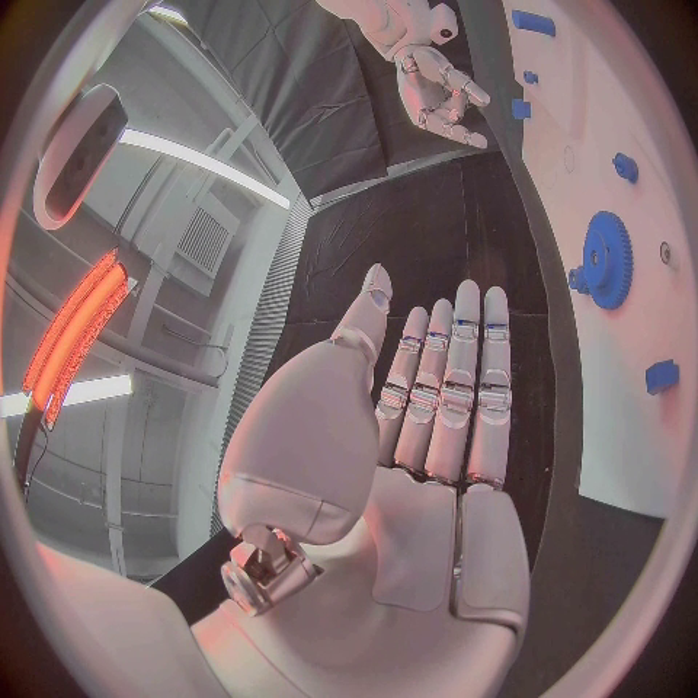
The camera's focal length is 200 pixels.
In camera coordinates, pixel (455, 154) has a depth of 0.80 m.
Measured from the camera, the farther of pixel (202, 436) and pixel (314, 146) is pixel (202, 436).
From the viewpoint of this photo, pixel (263, 361) is 1.28 m away.
As the crow flies, pixel (214, 460) to pixel (202, 436) is 0.25 m.
The vector from pixel (455, 154) to pixel (215, 384) has a length of 2.33 m.
The camera sees pixel (215, 384) at a depth of 1.60 m.
Ranking pixel (332, 272) and pixel (214, 460) by depth, the farther comes out as pixel (214, 460).
